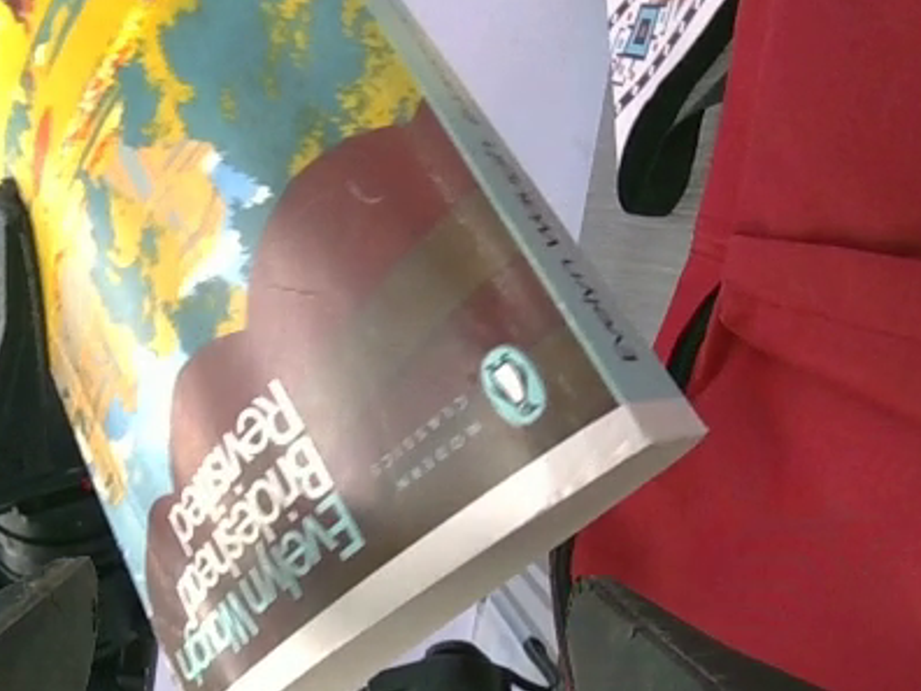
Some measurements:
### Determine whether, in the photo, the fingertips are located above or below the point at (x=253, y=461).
below

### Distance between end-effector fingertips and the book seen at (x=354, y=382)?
36 mm

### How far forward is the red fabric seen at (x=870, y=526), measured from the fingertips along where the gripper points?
109 mm

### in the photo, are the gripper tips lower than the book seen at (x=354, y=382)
yes

